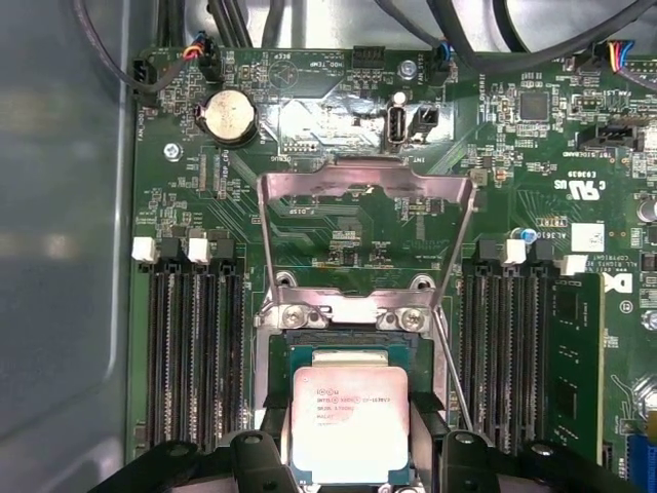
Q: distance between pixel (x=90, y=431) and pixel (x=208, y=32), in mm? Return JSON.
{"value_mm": 172}

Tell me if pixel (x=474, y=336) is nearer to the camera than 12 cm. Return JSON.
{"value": false}

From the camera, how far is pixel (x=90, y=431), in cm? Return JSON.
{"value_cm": 14.5}

